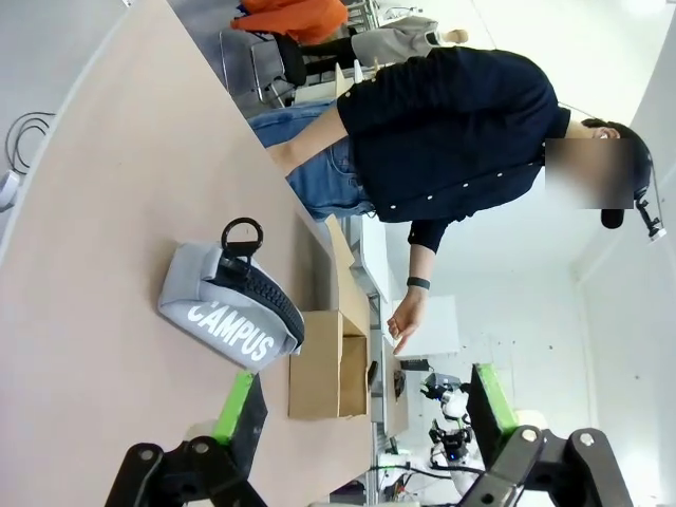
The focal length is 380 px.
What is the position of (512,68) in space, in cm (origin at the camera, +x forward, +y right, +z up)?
(63.4, 34.0, 37.5)

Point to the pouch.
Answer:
(232, 312)

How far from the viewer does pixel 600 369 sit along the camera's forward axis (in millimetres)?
2707

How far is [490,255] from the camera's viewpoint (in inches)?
130.39

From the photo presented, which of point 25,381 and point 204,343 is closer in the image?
point 25,381

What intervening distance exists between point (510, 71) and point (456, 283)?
123.95 inches

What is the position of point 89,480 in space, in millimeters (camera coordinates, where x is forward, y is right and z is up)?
(217, -194, -171)

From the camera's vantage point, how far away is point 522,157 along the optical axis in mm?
735

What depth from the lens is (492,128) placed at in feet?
2.297

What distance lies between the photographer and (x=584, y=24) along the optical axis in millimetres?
1615

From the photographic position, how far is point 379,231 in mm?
1759

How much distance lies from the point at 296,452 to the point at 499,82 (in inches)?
30.74

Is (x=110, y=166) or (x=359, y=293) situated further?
(x=359, y=293)

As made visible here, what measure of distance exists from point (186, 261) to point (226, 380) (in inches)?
6.95

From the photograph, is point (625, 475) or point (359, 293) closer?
point (359, 293)

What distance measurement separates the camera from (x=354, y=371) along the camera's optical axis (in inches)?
32.60

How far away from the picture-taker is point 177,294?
0.328 metres

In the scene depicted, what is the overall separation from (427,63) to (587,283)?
3.192 meters
